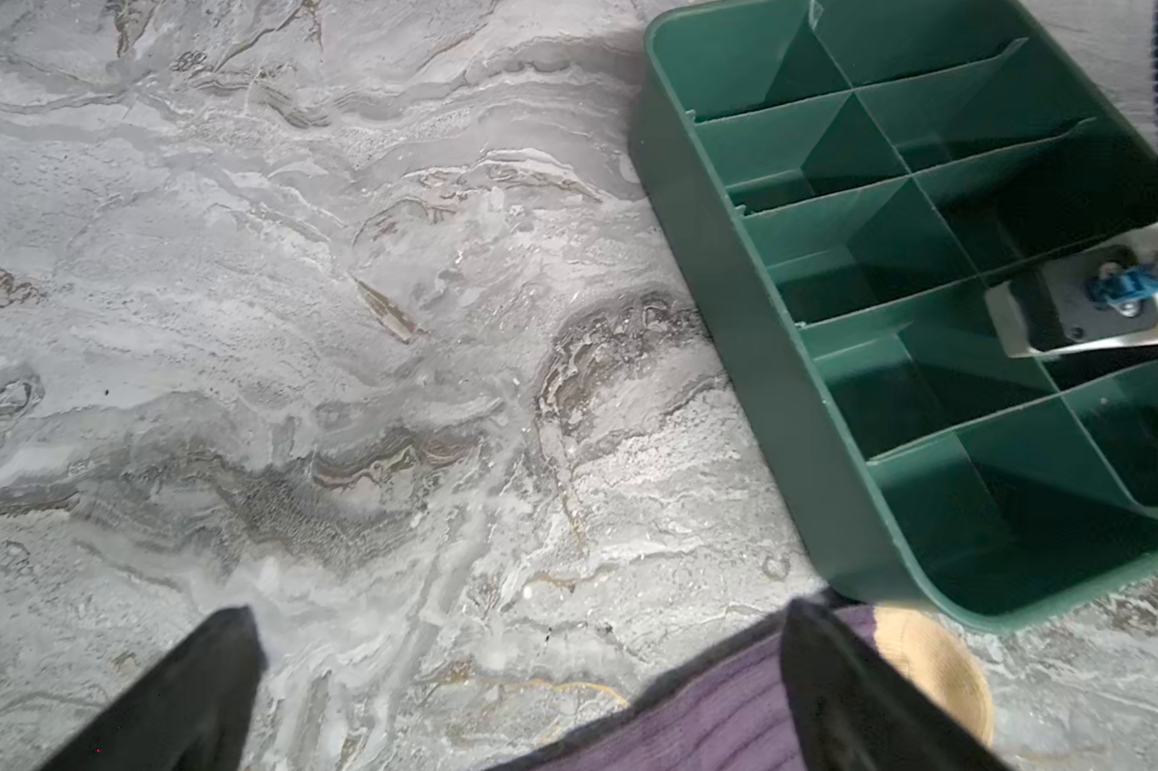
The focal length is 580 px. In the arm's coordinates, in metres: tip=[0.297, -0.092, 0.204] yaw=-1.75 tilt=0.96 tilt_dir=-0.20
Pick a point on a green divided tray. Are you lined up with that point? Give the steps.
Green divided tray: at (875, 147)
Going straight down, the gripper lands at: (503, 648)
Offset right in the image: about 0.203 m
Offset up in the image: about 0.229 m
Image right, in the arm's axes = (cos(yaw), sin(yaw)) = (cos(-1.75), sin(-1.75)) = (-0.178, -0.984)
Image up, in the arm's axes = (-sin(yaw), cos(yaw)) = (0.984, -0.178)
Move = offset right * image right + offset up * image up = 0.203 * (-0.178, -0.984) + 0.229 * (0.984, -0.178) = (0.189, -0.241) m
Goal = tip + move = (0.297, -0.092) + (0.189, -0.241) = (0.486, -0.333) m
Length of the move = sqrt(0.189^2 + (-0.241)^2) = 0.306 m
Lined up (within 0.02 m)? 0.306 >= 0.02, so no
